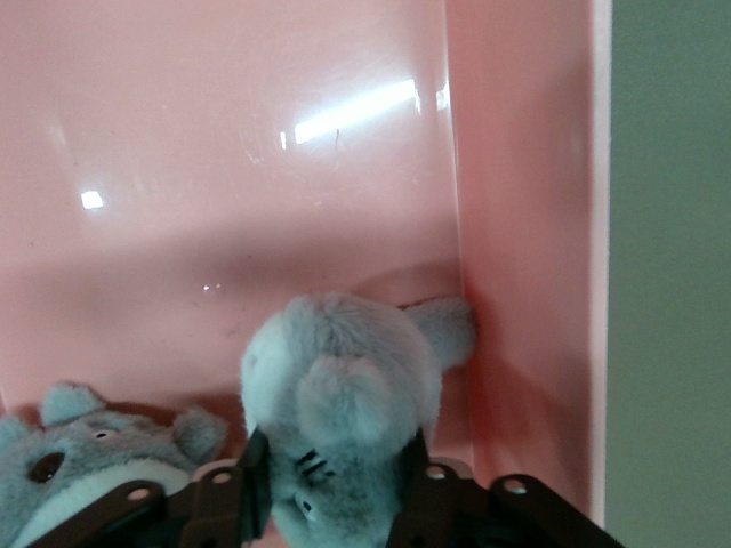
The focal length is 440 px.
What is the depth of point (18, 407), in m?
0.20
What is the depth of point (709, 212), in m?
0.19
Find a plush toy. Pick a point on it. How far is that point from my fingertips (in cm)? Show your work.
Where the fingertips would meet: at (338, 436), depth: about 16.4 cm
Plush toy: at (340, 370), depth: about 12.6 cm
Ahead = object depth - fingertip depth = 12.6 - 16.4 = -3.8 cm
Right of the fingertips: about 0.3 cm
Down from the fingertips: about -3.3 cm
Straight-line distance = sqrt(ahead^2 + right^2 + down^2) = sqrt((-3.8)^2 + 0.3^2 + (-3.3)^2) = 5.0 cm
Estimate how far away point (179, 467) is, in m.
0.18
